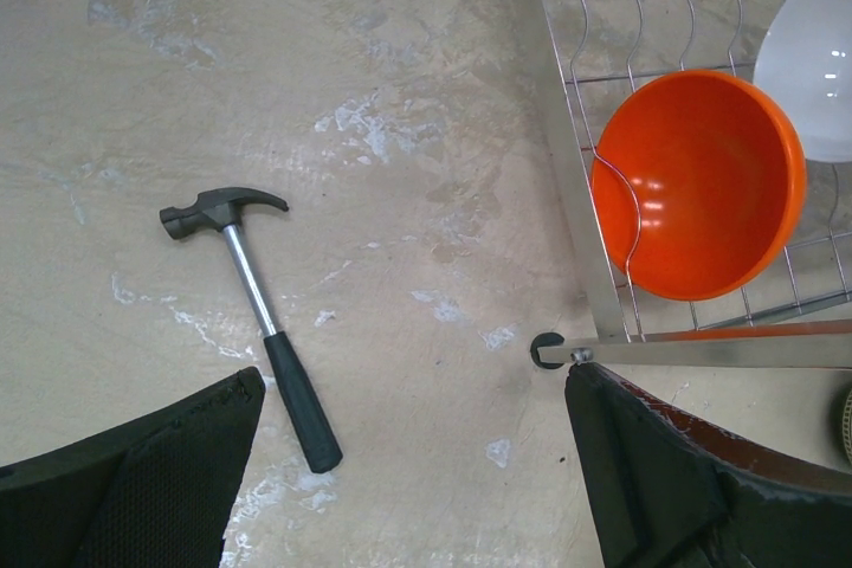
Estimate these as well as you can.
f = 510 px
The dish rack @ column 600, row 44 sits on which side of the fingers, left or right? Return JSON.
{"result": "right"}
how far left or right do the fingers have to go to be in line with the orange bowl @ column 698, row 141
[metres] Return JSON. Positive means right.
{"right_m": 0.133}
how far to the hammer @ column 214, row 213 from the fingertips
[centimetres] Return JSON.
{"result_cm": 18.5}
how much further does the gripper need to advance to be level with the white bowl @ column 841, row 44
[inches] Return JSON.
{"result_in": 8.1}
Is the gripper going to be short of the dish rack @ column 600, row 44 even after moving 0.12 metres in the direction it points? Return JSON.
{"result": true}
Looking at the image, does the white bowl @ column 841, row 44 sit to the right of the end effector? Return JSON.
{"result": true}
